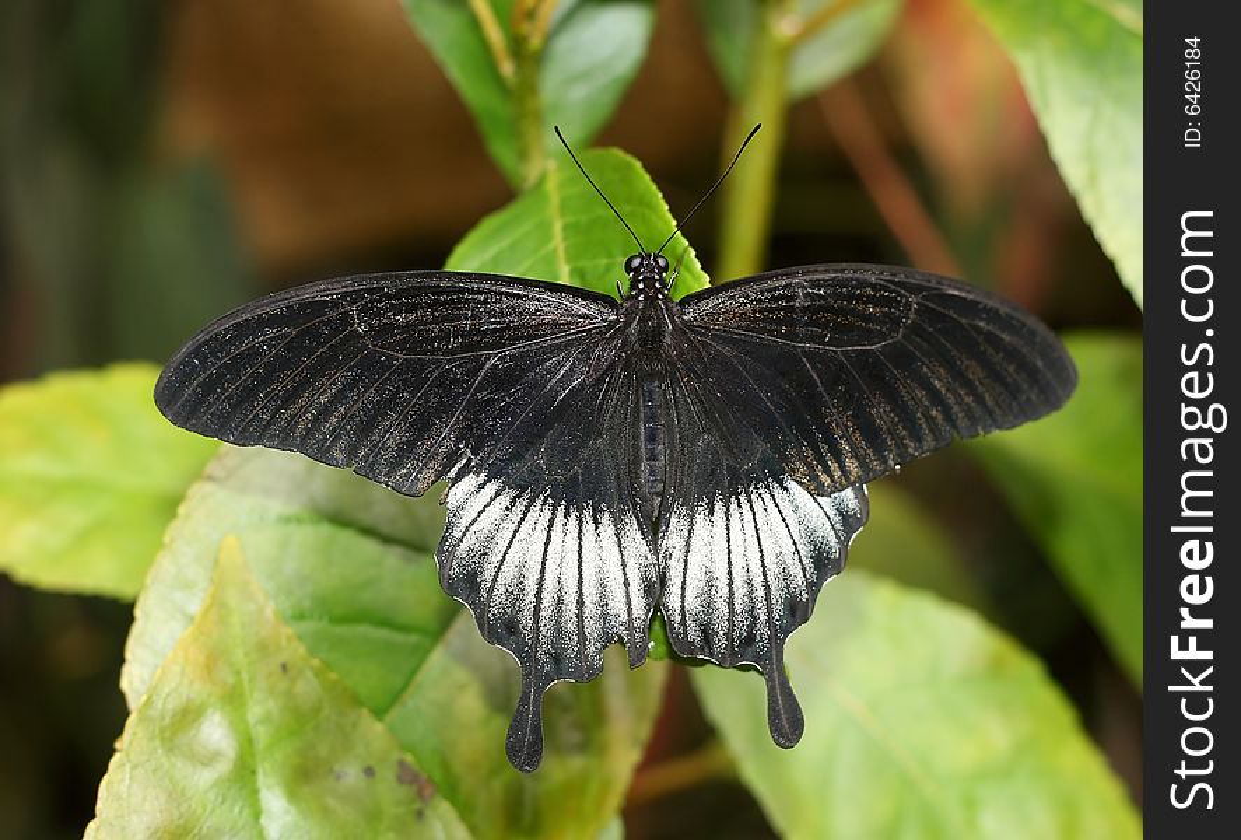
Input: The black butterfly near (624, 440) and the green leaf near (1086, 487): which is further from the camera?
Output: the green leaf
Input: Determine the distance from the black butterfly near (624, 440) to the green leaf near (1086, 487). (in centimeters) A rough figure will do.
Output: 10cm
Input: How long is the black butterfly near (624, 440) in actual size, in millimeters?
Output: 114mm
